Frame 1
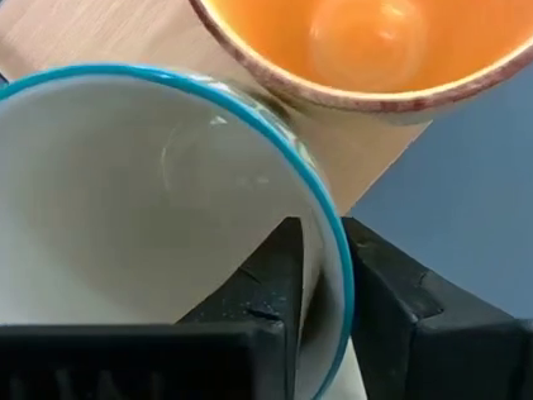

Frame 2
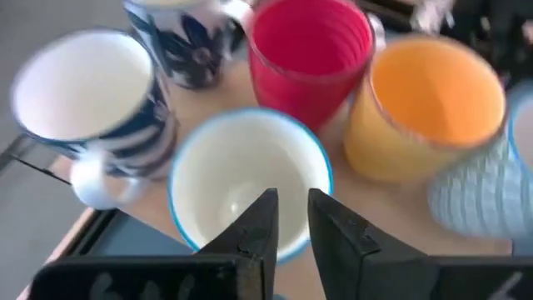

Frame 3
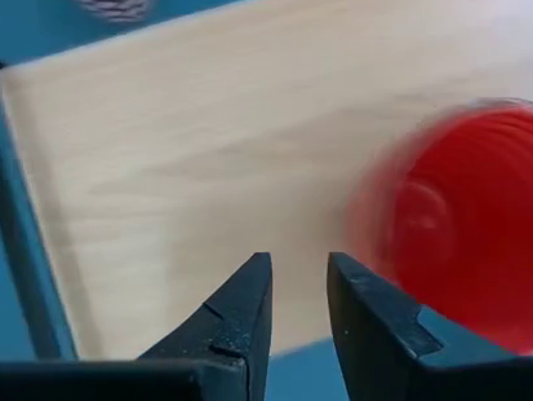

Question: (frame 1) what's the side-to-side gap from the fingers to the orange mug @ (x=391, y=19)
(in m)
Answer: 0.034 m right

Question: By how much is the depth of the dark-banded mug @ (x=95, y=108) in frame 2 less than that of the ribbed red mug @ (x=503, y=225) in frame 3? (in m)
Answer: 0.055 m

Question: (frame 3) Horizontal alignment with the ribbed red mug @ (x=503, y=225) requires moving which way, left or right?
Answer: right

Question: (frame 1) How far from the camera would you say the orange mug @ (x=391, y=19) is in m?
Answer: around 0.180 m

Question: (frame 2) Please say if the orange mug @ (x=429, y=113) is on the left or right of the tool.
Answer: right

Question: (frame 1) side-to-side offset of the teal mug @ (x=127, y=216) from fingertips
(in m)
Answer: 0.065 m left

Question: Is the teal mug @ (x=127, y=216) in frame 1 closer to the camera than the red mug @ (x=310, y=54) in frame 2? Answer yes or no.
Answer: yes

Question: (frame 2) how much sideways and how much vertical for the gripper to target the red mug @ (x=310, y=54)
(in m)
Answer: 0.026 m right, then 0.056 m up

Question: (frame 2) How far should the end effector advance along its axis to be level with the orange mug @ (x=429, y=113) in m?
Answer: around 0.124 m

